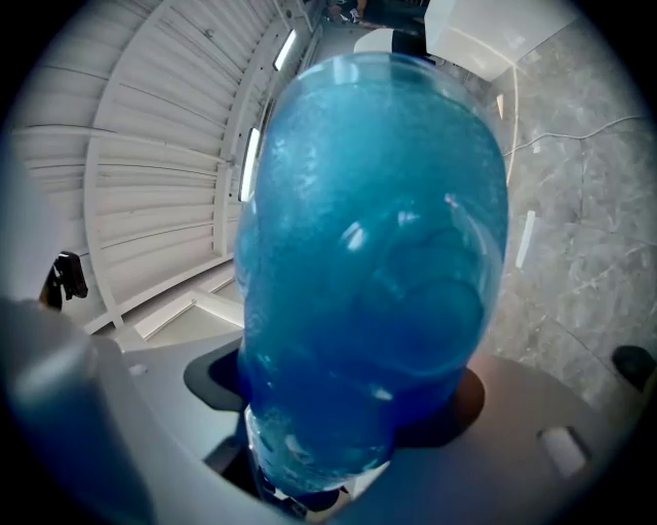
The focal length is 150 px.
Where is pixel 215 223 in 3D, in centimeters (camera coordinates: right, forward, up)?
(-171.7, 200.8, 50.7)

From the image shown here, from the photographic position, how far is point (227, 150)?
1.688m

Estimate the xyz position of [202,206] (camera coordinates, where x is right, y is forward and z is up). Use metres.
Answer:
(-1.769, 1.769, 0.700)

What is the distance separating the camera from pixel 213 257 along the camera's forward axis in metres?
2.053

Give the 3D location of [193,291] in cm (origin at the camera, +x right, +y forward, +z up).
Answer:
(-168.6, 154.9, -43.3)

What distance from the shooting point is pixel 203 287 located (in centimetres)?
171.3

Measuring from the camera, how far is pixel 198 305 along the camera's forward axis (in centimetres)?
155.4

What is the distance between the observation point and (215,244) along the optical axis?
2105mm

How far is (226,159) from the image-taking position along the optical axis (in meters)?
1.720

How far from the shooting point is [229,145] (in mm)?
1671

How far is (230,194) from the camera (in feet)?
7.001

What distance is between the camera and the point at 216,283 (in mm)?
1947
